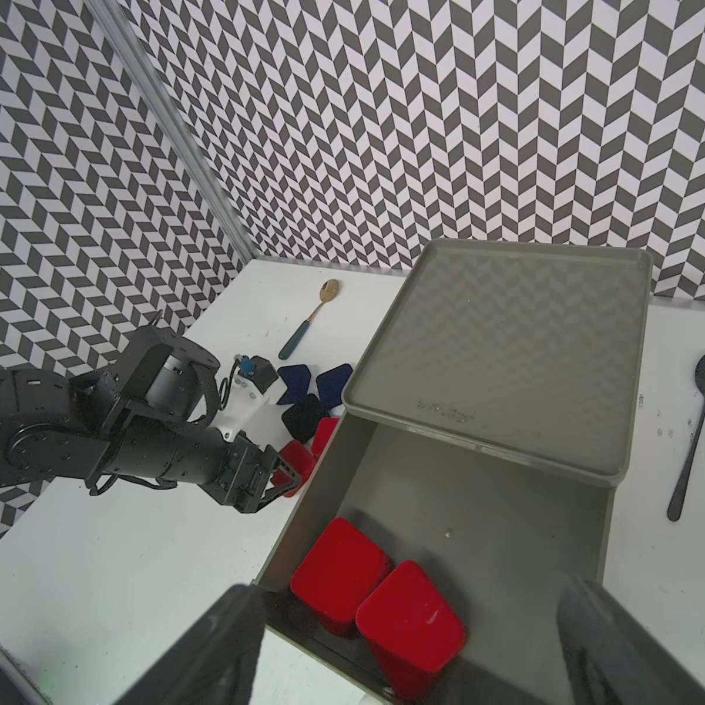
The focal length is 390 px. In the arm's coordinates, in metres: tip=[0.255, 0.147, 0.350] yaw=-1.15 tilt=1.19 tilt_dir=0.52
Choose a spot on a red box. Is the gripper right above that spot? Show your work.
Red box: pixel (342, 568)
Spot straight below the gripper: (466, 681)
Offset right in the image ≈ -0.075 m
Offset up in the image ≈ 0.057 m
Image right, in the arm's axes = (cos(yaw), sin(yaw)) = (cos(-1.15), sin(-1.15)) = (0.408, -0.913)
Image up, in the arm's axes = (-sin(yaw), cos(yaw)) = (0.913, 0.408)
Move = offset right · image right + offset up · image up = -0.075 · (0.408, -0.913) + 0.057 · (0.913, 0.408) = (0.021, 0.092) m
Target = tip + move = (0.255, 0.147) + (0.021, 0.092) = (0.276, 0.239) m
Length of the move = √(0.021² + 0.092²) = 0.094 m
Lined up (within 0.02 m)? 0.094 ≥ 0.02, so no
